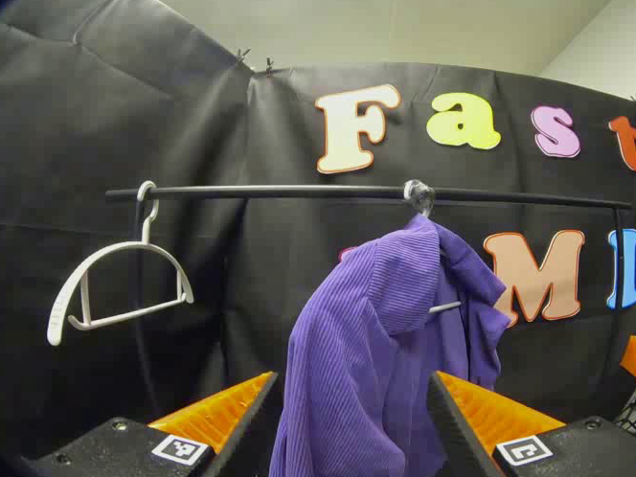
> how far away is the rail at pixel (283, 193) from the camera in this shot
36.3 centimetres, roughly.
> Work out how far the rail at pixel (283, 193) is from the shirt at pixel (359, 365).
Roughly 23.7 centimetres in a straight line.
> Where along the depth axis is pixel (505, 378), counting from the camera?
Around 63.2 centimetres.
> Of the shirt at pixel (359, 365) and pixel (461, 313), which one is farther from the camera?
Probably pixel (461, 313).
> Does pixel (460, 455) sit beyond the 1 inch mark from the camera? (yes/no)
Yes.
